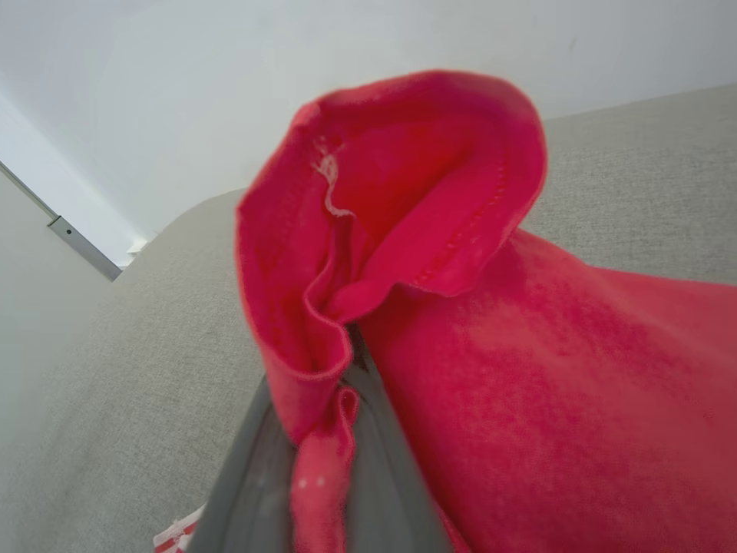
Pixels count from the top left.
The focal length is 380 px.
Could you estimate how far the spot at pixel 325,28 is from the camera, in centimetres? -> 51.6 centimetres
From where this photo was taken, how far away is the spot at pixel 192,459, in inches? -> 8.2 inches
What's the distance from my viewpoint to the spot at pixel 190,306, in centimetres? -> 34.1 centimetres
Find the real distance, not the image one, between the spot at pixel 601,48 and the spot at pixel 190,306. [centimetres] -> 50.7 centimetres
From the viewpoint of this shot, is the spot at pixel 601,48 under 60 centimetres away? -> yes
